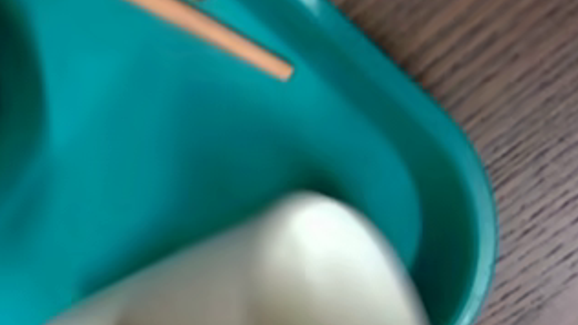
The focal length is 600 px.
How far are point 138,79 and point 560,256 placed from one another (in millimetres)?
115

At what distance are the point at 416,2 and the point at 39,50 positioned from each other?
0.10 meters

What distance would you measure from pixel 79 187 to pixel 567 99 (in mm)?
124

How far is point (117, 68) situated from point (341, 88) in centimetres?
5.7

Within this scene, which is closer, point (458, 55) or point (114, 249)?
point (458, 55)

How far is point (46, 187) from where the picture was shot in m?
0.16

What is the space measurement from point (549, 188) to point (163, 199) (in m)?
0.10

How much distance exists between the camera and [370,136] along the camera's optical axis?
0.494 ft

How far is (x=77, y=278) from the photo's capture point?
0.17 m

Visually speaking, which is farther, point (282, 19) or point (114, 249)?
point (114, 249)

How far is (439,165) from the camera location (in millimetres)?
142

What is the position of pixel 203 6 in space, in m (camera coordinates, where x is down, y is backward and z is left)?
(-0.038, -0.144, 0.021)

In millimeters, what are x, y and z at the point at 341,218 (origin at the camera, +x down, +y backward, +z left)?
(14, -150, -12)

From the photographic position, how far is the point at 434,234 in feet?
0.50

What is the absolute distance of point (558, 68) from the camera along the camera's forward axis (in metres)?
0.14

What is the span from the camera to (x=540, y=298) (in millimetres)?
163

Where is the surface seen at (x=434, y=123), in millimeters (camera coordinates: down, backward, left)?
(-8, -134, -30)

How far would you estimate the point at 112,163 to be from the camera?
0.16 metres

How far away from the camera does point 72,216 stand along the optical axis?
0.17 m

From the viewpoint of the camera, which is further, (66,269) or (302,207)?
(66,269)

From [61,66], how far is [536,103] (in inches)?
4.61
